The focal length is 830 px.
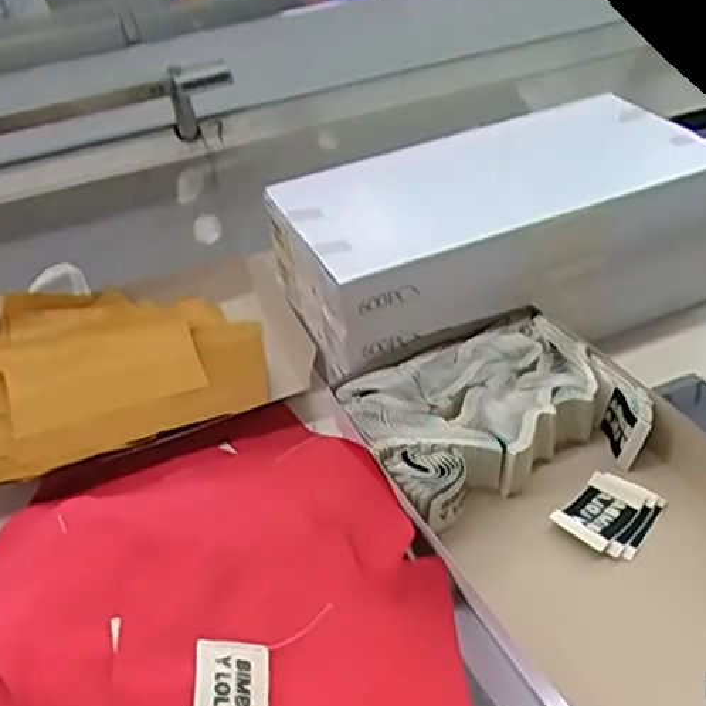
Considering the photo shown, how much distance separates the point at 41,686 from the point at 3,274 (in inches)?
30.41

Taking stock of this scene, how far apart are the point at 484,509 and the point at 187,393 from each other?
253 millimetres

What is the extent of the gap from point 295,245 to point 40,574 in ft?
0.95

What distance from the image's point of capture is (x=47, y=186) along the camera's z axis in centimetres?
104.0

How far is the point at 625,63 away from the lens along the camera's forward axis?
1437mm

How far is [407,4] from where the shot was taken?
1.50 metres

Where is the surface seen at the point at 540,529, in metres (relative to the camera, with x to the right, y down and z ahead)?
(0.107, 0.100, 0.469)

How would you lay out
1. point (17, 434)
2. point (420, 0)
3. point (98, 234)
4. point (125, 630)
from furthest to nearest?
point (420, 0) > point (98, 234) > point (17, 434) > point (125, 630)

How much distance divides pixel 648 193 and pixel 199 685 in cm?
42.8

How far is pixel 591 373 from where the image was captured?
51.6cm

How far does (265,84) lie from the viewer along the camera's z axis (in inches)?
48.31

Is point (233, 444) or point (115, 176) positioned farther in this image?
point (115, 176)

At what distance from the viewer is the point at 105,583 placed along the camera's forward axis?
407 mm

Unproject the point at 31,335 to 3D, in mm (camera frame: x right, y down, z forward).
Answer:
(-256, -14, 671)

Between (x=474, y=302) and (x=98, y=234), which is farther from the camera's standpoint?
(x=98, y=234)

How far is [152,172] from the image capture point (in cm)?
110.5

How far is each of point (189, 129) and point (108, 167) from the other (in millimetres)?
131

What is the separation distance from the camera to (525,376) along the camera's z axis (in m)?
0.52

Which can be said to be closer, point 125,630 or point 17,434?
point 125,630

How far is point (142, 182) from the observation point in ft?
3.58

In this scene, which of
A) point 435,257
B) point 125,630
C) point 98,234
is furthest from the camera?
point 98,234

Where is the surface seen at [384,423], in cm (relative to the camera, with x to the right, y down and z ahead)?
(1.9, 4.3, 50.5)

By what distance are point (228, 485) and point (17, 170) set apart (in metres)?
0.66
